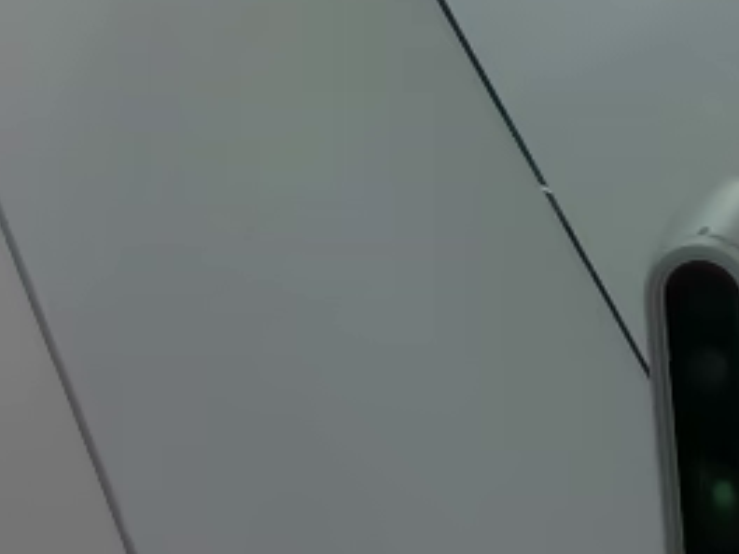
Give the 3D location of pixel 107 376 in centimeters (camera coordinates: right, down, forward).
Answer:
(-9.4, 3.6, 61.1)

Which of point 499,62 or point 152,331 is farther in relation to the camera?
point 499,62

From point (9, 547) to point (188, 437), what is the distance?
99 millimetres

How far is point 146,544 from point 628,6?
44.1 centimetres

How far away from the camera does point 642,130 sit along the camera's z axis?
0.886 metres

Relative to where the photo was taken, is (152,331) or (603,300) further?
(603,300)

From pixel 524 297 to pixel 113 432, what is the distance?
296mm

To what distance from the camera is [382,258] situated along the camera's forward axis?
773mm

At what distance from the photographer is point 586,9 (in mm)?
906

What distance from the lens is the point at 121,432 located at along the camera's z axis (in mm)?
601

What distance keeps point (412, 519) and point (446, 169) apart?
9.00 inches

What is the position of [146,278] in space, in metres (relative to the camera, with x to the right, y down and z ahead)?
(-0.086, 0.001, 0.654)

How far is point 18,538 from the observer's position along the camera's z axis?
543mm

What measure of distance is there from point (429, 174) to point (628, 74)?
0.128 metres

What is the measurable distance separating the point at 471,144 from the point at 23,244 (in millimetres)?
333

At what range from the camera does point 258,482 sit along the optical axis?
2.088 ft

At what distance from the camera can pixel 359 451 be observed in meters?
0.687

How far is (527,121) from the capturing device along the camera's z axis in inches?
36.56

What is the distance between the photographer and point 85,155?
26.29 inches

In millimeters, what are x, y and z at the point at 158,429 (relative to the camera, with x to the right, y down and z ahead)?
(-76, 55, 615)
